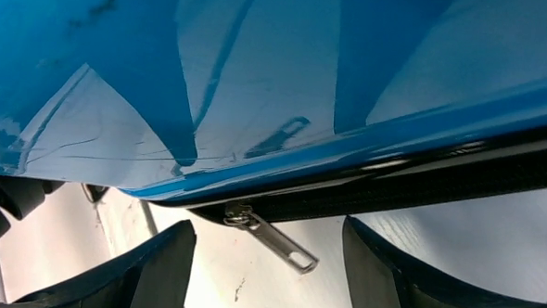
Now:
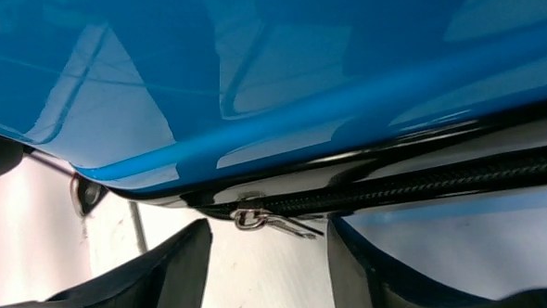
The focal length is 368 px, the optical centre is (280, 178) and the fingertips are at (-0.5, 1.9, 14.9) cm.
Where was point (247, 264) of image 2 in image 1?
[247, 241]
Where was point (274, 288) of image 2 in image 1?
[277, 261]
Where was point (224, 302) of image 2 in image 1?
[229, 273]
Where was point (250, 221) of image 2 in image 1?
[239, 218]
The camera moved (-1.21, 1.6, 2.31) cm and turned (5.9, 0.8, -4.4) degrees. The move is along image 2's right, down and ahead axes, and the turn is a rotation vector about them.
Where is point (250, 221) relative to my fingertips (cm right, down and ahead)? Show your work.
Match in image 1: (239, 218)
Lens distortion: small
With the camera's turn undone = (239, 218) rotated by (-5.9, -0.8, 4.4) degrees = (229, 253)
Shift in y = 253 - 221 = 32 px
Pixels from centre = 253 - 178 = 75 px
Depth = (focal length · move down - pixels from centre · move ahead) / shift = (368 · 1.6 - 75 · 2.31) / 32 = (588.8 - 173.25) / 32 = 415.55 / 32 = 13.0 cm
Right of the camera = (x - centre x) · depth / focal length = (250 - 280) · 13.0 / 368 = -1.1 cm
Down from the camera = (y - centre y) · depth / focal length = (221 - 178) · 13.0 / 368 = 1.5 cm
Offset = (right, down, depth) - fingertips = (-1.1, 1.5, 13.0) - (-0.5, 1.9, 14.9) = (-0.6, -0.4, -1.9) cm
Would the fingertips close on that exact spot? maybe
